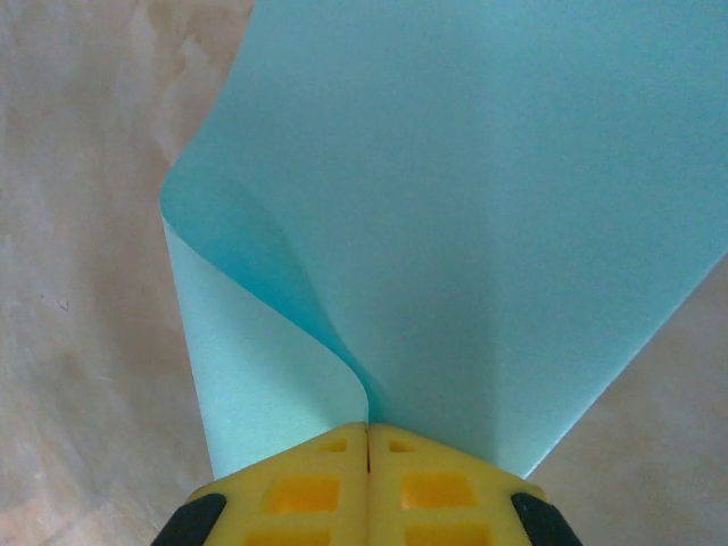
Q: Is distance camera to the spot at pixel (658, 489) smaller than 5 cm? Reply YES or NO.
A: NO
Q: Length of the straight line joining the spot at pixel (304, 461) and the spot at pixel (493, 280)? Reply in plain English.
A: approx 4.4 cm
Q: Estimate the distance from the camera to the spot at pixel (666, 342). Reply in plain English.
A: I'd say 6.5 cm.
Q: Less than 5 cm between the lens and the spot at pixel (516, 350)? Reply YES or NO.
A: NO
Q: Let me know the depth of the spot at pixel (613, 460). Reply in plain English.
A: Approximately 7.0 cm.
